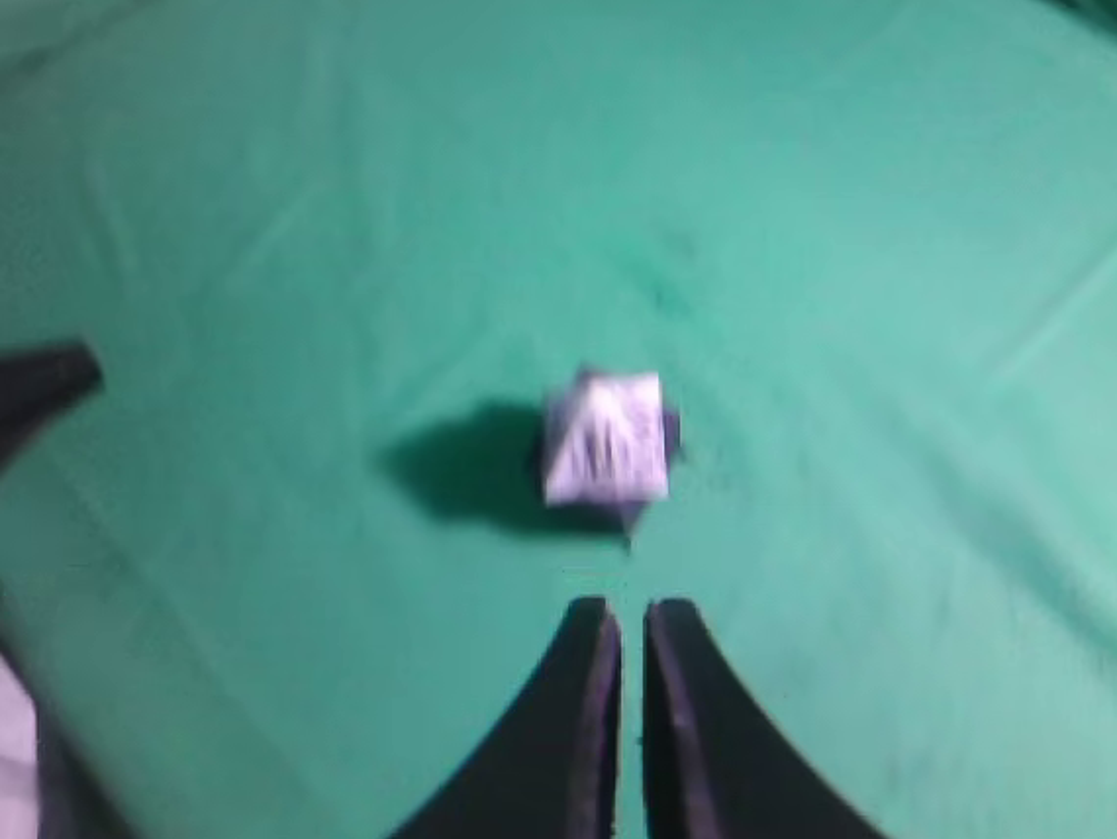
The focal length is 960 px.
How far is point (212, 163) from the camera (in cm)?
66.3
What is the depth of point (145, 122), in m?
0.684
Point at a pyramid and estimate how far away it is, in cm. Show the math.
Pixel: (612, 436)
Endpoints: (539, 450), (674, 454)
Apparent size = sqrt((674 - 539)^2 + (454 - 450)^2) = 135 px
True size ≈ 6.7 cm
Distance = focal length * true size / apparent size = 960 * 6.7 / 135 = 47.6 cm
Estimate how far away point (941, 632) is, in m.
0.487
